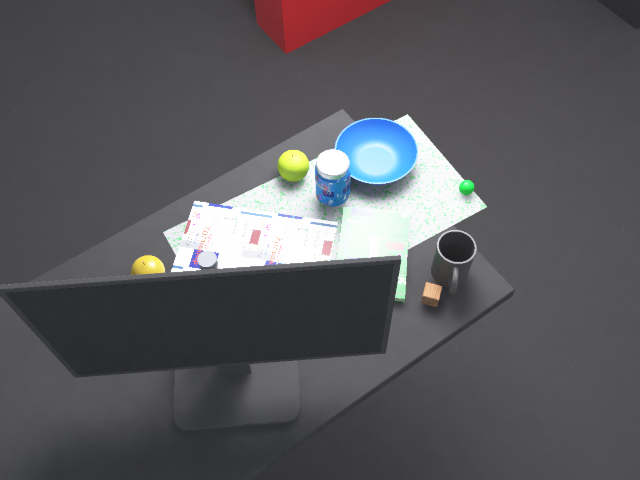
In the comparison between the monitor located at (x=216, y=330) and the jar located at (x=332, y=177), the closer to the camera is the monitor.
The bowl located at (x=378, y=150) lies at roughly 150 centimetres from the camera.
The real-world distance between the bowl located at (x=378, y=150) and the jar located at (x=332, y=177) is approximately 20 centimetres.
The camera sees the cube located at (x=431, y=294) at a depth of 129 centimetres.
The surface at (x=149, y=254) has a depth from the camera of 138 centimetres.
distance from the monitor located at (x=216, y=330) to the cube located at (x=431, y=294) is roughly 43 centimetres
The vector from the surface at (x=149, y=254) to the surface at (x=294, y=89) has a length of 145 centimetres.
